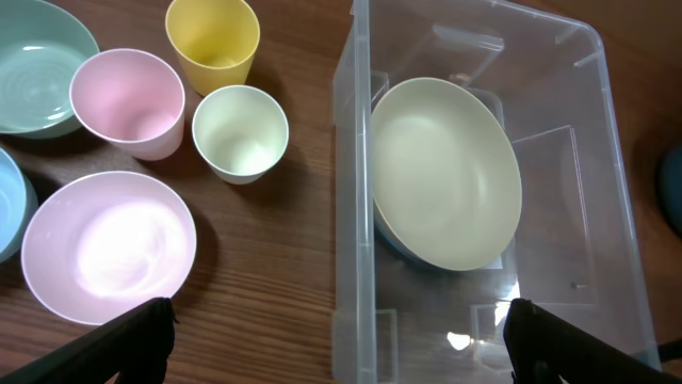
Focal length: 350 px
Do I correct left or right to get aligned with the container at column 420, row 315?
right
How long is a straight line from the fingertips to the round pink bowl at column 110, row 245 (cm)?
29.3
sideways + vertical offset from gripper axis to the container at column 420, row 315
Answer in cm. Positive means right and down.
8.6, 21.8
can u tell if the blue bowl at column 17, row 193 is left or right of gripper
left
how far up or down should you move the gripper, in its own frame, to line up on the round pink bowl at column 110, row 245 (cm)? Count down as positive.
10.4
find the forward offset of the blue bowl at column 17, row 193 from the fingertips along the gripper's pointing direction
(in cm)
17.1
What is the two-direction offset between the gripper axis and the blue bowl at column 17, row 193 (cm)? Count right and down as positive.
-25.6, 4.7
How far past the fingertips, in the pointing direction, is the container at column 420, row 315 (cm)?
21.3
